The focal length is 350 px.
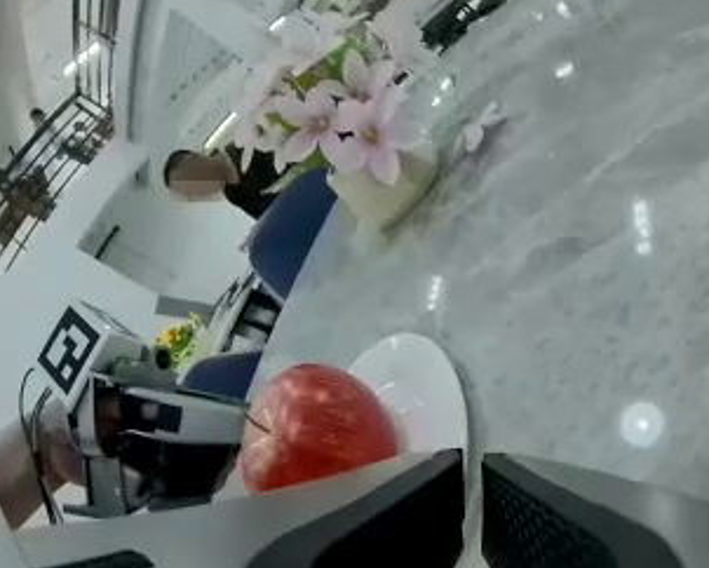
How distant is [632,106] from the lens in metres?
0.15

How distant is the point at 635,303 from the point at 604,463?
2.42 inches

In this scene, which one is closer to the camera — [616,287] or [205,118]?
[616,287]

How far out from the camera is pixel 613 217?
13.1 cm

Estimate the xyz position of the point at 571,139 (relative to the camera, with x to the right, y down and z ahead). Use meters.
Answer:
(0.130, -0.093, 0.183)

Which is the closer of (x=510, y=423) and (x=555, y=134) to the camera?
(x=510, y=423)

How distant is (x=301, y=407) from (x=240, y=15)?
3.29 m

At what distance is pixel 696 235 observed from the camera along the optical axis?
3.61 inches

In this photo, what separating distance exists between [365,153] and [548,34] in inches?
9.98

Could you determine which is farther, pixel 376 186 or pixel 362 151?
pixel 376 186

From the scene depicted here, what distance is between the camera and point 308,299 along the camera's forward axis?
1.639 feet

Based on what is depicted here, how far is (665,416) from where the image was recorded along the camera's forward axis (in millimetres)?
79

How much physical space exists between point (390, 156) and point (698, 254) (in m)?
0.22

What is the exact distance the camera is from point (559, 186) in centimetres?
17.3

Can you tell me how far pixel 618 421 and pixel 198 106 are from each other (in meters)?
6.31

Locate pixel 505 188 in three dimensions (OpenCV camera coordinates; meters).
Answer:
(0.099, -0.066, 0.220)

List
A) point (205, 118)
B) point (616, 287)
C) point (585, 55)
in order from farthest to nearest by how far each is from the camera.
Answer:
point (205, 118)
point (585, 55)
point (616, 287)

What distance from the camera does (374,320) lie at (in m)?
0.29

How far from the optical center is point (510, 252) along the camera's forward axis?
0.18 m

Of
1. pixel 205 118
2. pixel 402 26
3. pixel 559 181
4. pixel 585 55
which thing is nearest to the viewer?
pixel 559 181

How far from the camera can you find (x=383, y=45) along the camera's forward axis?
26.3 cm

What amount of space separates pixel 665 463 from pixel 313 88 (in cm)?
30.8

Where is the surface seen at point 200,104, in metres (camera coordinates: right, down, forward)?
(-2.442, -2.646, 5.208)
